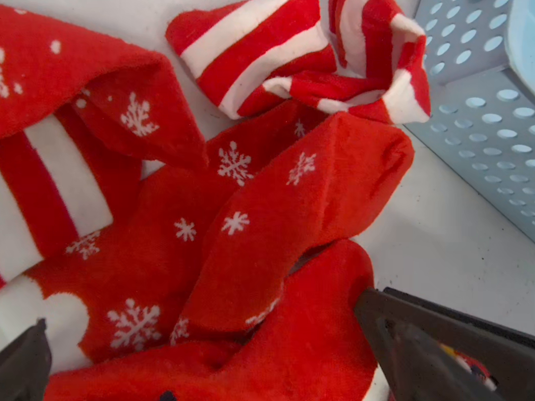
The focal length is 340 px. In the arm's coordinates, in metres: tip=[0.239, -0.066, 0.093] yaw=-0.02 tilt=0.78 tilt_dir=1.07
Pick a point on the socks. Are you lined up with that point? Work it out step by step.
Socks: at (156, 232)
Where the gripper would land if lowered vertically: (166, 301)
Error right in the image ≈ -0.005 m
Error up in the image ≈ 0.028 m
Image right, in the arm's axes = (cos(yaw), sin(yaw)) = (cos(-0.02), sin(-0.02)) = (1.000, -0.020)
Image up, in the arm's axes = (-sin(yaw), cos(yaw)) = (0.020, 1.000)
Move = error right × image right + error up × image up = -0.005 × (1.000, -0.020) + 0.028 × (0.020, 1.000) = (-0.004, 0.028) m
Target = tip + move = (0.239, -0.066) + (-0.004, 0.028) = (0.235, -0.038) m
Length of the move = √((-0.004)² + 0.028²) = 0.028 m
Lined up (within 0.02 m)? 0.028 ≥ 0.02, so no
